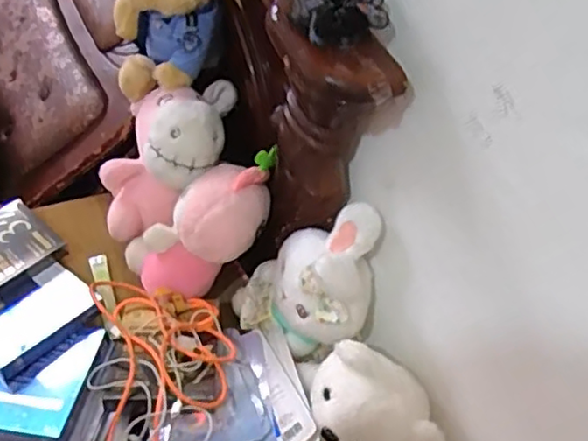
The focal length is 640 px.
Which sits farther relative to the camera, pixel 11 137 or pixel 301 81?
pixel 11 137

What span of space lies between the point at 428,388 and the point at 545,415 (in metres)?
0.121

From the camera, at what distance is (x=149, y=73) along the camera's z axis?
82.9cm

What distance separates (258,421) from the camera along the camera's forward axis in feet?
2.271

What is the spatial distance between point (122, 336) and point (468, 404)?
383mm

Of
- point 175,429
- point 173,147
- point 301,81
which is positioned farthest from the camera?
point 173,147

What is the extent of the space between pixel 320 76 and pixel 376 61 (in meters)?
0.049

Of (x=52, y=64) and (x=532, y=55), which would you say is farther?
(x=52, y=64)

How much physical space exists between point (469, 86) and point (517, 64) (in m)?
0.049

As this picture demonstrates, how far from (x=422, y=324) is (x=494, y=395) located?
0.094 metres

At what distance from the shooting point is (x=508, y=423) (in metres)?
0.614

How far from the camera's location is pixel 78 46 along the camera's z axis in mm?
997

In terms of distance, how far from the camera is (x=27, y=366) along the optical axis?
2.321ft

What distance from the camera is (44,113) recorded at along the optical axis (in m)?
0.957

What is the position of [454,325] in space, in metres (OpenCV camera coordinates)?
(0.142, 0.097, 0.638)

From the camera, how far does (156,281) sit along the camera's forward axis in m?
0.802

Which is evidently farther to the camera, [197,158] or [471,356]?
[197,158]

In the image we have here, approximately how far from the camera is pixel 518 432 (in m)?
0.608

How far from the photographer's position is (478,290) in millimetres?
607

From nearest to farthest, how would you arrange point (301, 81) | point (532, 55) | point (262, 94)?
point (532, 55), point (301, 81), point (262, 94)

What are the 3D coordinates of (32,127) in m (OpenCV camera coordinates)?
(-0.420, -0.151, 0.965)

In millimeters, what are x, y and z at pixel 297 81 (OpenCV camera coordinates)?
(0, -132, 615)

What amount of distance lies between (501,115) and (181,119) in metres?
0.369
